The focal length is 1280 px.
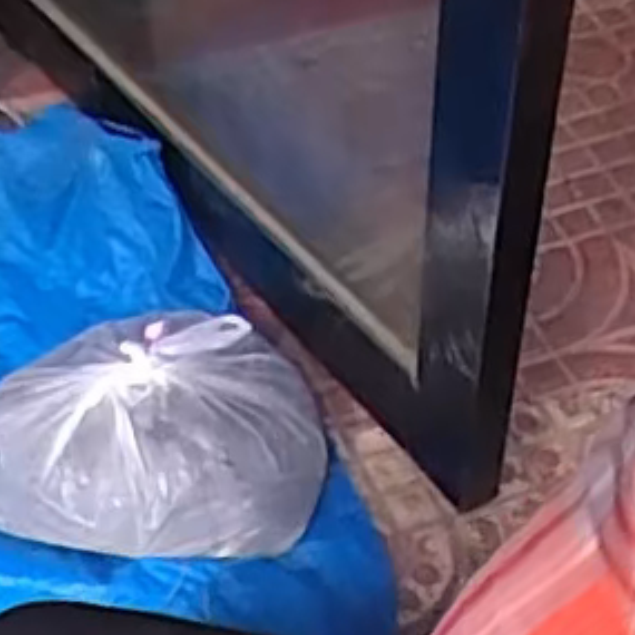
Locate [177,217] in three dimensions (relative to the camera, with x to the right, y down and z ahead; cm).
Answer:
(-12.6, -9.0, 116.0)

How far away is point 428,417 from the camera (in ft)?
3.595

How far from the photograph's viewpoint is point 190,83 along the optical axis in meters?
1.464

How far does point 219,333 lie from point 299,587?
0.218 m

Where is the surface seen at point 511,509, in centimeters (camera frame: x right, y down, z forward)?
(16.0, 15.8, 105.4)

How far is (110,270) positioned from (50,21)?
11.14 inches

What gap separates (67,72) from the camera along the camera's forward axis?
1.334 meters

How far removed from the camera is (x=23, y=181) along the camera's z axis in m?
1.256

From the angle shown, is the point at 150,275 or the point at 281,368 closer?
the point at 281,368

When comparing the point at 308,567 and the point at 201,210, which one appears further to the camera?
the point at 201,210

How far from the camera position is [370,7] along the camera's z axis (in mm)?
1752

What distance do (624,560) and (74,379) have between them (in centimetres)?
70.7

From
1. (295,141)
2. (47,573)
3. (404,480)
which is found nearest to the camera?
(47,573)

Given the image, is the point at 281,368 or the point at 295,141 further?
the point at 295,141

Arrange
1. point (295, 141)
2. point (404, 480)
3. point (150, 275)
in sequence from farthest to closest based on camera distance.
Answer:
point (295, 141), point (150, 275), point (404, 480)

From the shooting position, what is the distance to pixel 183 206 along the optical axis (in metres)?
1.161

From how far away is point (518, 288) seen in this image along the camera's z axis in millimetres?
820

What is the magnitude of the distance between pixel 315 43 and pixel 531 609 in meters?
1.206

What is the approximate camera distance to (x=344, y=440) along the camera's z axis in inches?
43.13

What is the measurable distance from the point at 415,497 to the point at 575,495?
2.178 feet

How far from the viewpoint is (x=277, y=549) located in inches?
38.65

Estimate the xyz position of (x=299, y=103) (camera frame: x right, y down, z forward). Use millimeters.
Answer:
(-22, -253, 1544)

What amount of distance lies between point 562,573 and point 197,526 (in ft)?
1.928
